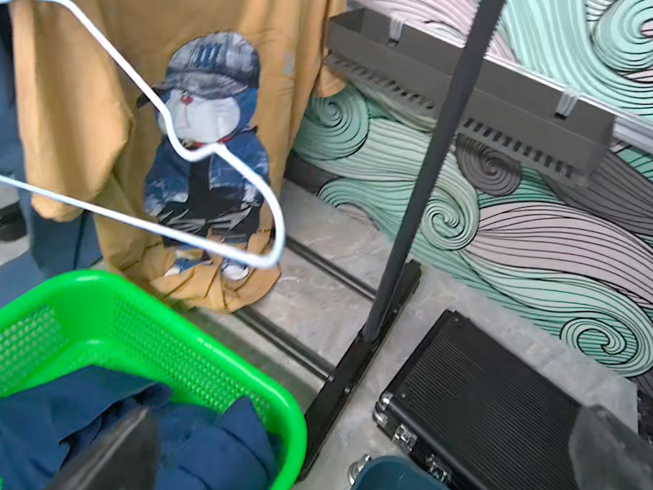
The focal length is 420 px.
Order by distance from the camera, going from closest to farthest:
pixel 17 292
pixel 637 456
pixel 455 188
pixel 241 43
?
pixel 637 456 < pixel 241 43 < pixel 17 292 < pixel 455 188

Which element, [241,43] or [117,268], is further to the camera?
[117,268]

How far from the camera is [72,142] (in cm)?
40.3

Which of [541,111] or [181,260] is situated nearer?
[541,111]

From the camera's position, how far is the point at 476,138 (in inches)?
20.45

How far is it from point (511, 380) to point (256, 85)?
0.529 m

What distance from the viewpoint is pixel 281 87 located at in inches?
23.23

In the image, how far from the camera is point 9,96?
1.383 feet

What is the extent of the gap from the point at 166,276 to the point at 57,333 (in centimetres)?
14.4

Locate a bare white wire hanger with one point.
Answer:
[95,206]

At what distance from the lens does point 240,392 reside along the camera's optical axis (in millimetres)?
535

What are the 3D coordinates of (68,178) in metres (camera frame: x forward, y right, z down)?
(0.410, -0.239, -0.060)

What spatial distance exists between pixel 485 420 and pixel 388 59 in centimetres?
45.9

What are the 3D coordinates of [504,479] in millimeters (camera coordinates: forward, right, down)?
(522, 213, 255)

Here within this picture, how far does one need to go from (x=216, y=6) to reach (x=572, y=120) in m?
0.481

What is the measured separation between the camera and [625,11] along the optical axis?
1.576 ft

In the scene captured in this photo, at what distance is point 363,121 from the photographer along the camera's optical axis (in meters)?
0.793

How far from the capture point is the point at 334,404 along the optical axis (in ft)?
1.908
